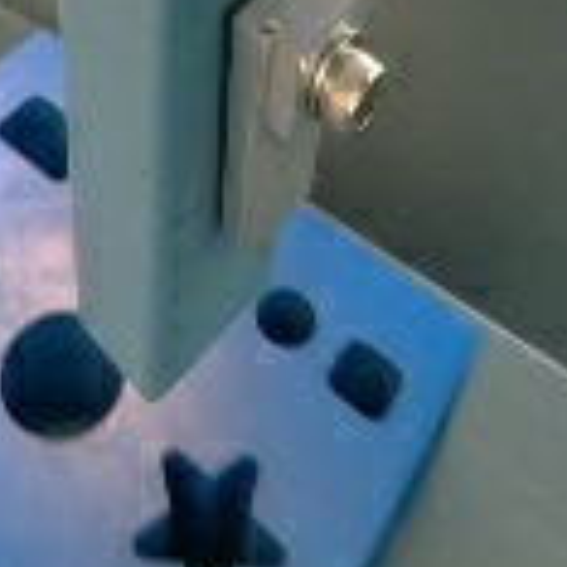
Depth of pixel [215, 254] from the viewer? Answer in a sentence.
From the lens, pixel [215, 254] is about 145 millimetres away.
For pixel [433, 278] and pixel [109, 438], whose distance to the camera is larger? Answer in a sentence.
From the camera's viewpoint, the farther of pixel [433, 278] and pixel [109, 438] is pixel [433, 278].
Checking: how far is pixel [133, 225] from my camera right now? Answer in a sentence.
The depth of pixel [133, 225] is 132 millimetres.
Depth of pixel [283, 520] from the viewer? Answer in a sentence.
In camera coordinates, pixel [283, 520] has a depth of 235 millimetres.
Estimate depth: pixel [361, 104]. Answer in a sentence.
Pixel [361, 104] lies at roughly 112 millimetres from the camera.
